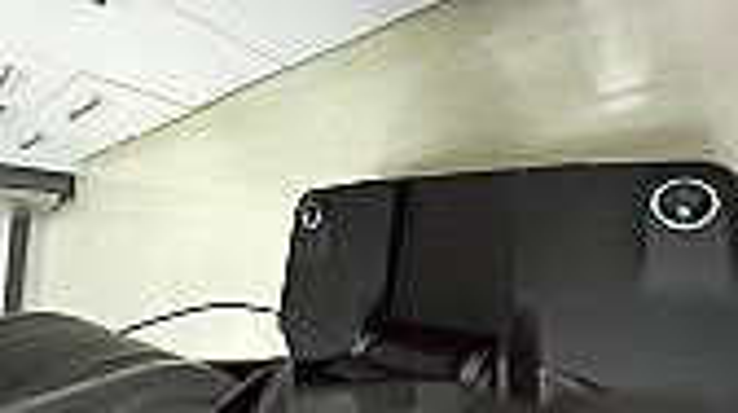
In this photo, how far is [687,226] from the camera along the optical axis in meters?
0.41

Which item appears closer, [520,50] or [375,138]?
[520,50]

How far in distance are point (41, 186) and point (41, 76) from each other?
133.0 cm

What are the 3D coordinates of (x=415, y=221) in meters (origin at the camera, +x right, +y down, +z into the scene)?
(0.077, 0.025, 0.656)

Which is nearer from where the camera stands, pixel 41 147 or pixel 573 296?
pixel 573 296

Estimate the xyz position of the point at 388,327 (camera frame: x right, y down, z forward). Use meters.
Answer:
(0.031, 0.183, 0.599)

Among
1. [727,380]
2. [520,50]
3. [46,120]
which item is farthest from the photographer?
[46,120]

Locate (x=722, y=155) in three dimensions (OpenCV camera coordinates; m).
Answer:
(0.550, -0.079, 0.615)

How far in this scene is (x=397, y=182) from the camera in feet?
2.18

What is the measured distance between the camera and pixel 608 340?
0.43 meters

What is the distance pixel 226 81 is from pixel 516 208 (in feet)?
3.28

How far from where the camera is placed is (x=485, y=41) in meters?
0.86

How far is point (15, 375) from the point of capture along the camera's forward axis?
0.636 ft

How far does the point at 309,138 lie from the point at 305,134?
0.99 inches

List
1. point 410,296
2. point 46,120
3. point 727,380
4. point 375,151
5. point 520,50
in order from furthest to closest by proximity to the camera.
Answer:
point 46,120 → point 375,151 → point 520,50 → point 410,296 → point 727,380

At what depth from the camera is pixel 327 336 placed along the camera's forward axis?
2.171 feet

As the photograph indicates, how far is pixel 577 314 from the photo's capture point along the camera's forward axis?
45.3cm

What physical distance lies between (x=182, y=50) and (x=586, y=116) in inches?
37.35

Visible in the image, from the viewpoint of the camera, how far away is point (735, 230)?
390mm

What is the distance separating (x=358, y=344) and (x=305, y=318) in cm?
18.2

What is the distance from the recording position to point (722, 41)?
63.3cm

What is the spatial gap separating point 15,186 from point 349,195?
2.25 m

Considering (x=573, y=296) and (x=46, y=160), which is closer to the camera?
(x=573, y=296)
